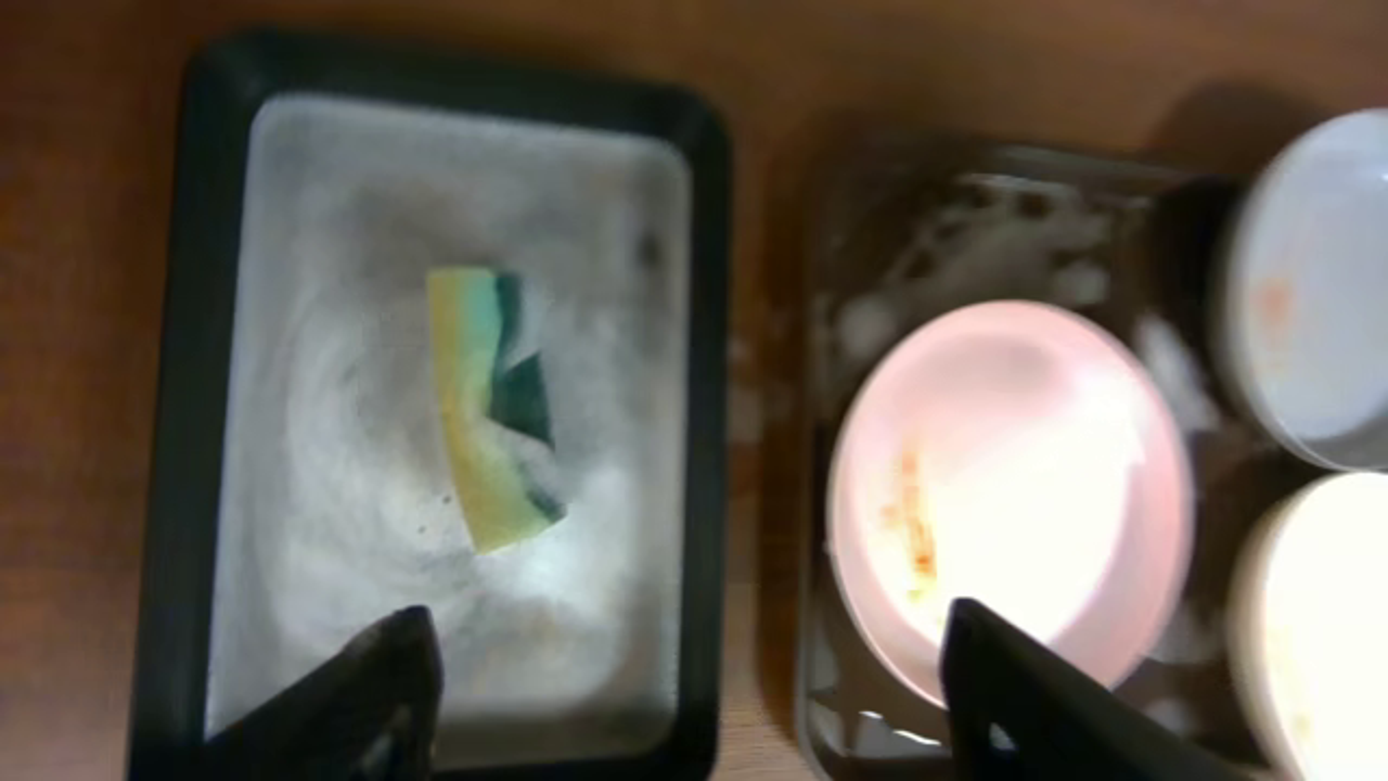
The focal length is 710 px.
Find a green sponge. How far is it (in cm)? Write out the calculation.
Position in the image: (489, 378)
Opposite edges: (468, 270), (518, 539)
Size in the image = √((518 − 468)² + (539 − 270)²) = 274 px
True size ≈ 9.0 cm
Depth = focal length × true size ÷ size in the image = 710 × 9.0 ÷ 274 = 23.3 cm
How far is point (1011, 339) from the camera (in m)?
0.335
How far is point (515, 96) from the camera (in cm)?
27.6
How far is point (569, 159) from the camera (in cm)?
29.4
